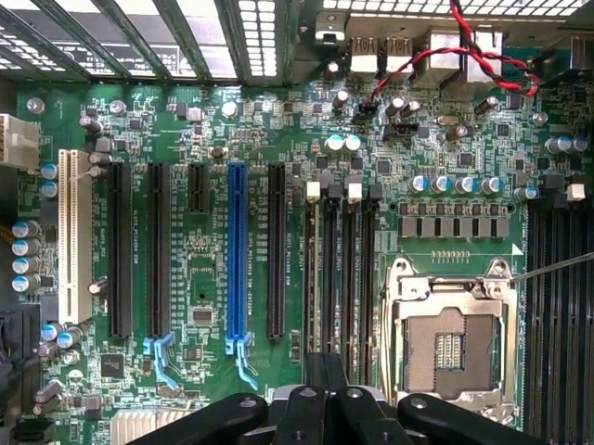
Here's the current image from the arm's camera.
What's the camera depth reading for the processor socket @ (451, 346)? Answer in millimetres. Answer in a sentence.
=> The distance between the lens and the processor socket @ (451, 346) is 200 millimetres.
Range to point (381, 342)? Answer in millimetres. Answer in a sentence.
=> Point (381, 342) is at a depth of 199 millimetres.
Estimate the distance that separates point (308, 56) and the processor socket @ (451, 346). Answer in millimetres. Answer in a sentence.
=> Between point (308, 56) and the processor socket @ (451, 346), the distance is 175 millimetres.
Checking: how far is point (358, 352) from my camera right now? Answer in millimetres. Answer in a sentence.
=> The camera is separated from point (358, 352) by 198 millimetres.
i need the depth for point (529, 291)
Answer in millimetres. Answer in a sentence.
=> Point (529, 291) lies at roughly 202 millimetres from the camera.
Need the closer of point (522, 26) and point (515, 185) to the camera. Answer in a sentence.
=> In this photo, of point (522, 26) and point (515, 185), the one closer to the camera is point (522, 26).
